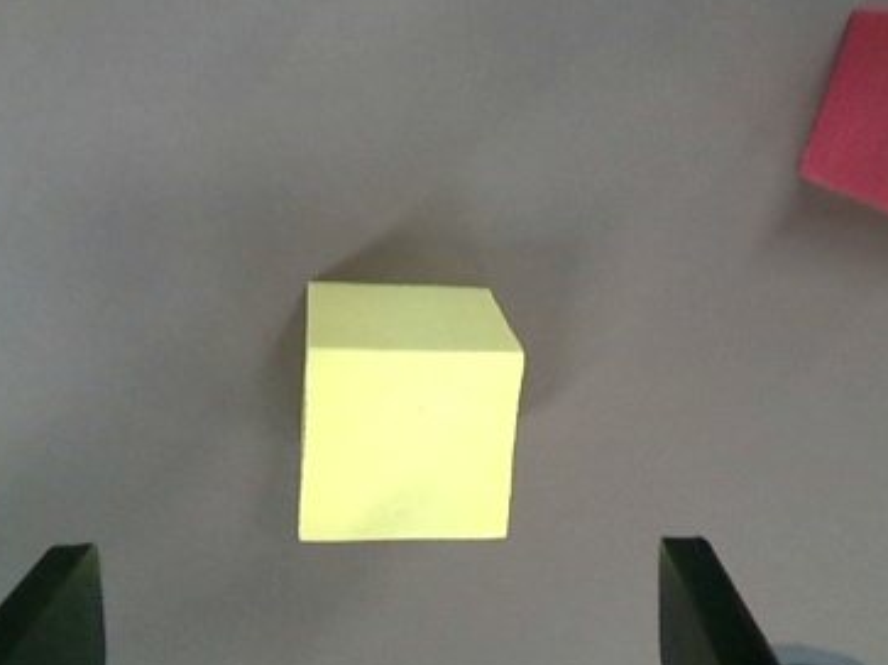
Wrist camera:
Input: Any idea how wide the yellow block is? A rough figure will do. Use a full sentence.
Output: The real-world width of the yellow block is close to 61 millimeters.
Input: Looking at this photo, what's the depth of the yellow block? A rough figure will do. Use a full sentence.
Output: From the lens, the yellow block is about 267 millimeters away.
